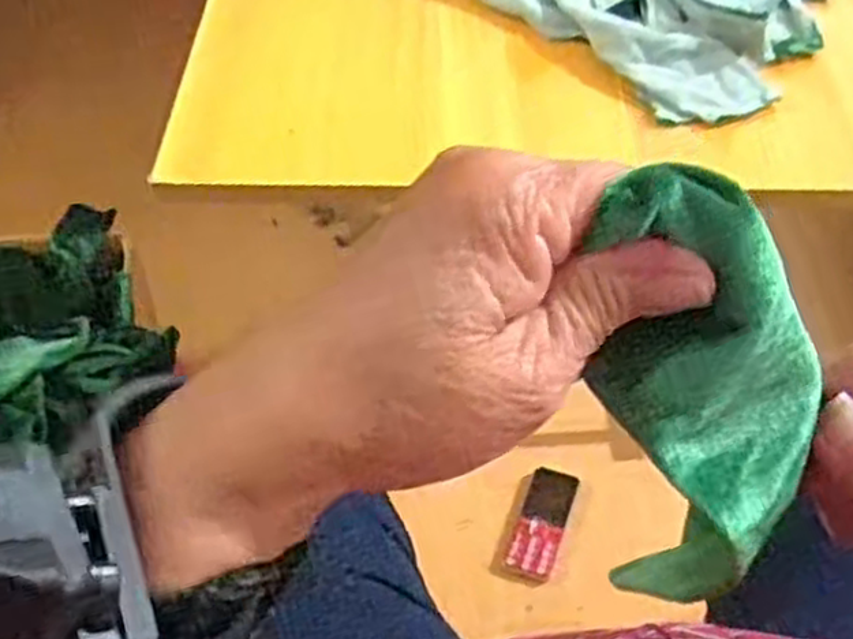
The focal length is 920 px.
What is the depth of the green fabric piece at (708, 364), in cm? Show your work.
Edges: (662, 163), (719, 595)
True size ≈ 10.4 cm
Size in the image = √((719 − 662)² + (595 − 163)²) = 436 px
Depth = focal length × true size / size in the image = 920 × 10.4 / 436 = 21.9 cm
